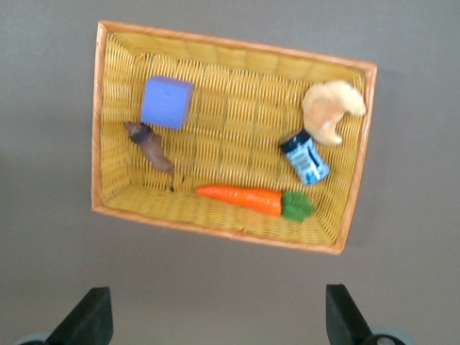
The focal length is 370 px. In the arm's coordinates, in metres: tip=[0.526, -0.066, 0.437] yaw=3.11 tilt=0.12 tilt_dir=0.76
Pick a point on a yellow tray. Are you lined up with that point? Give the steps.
Yellow tray: pixel (110, 128)
Where the gripper would land: (256, 143)
Error right in the image ≈ -0.216 m
Error up in the image ≈ 0.030 m
Image right, in the arm's axes = (cos(yaw), sin(yaw)) = (cos(3.11), sin(3.11)) = (-1.000, 0.032)
Image up, in the arm's axes = (-sin(yaw), cos(yaw)) = (-0.032, -1.000)
Move = error right × image right + error up × image up = -0.216 × (-1.000, 0.032) + 0.030 × (-0.032, -1.000) = (0.215, -0.037) m
New position = tip + move = (0.526, -0.066) + (0.215, -0.037) = (0.741, -0.103) m
Length of the move = √(0.215² + (-0.037)²) = 0.218 m
Lined up (within 0.02 m)? 0.218 ≥ 0.02, so no
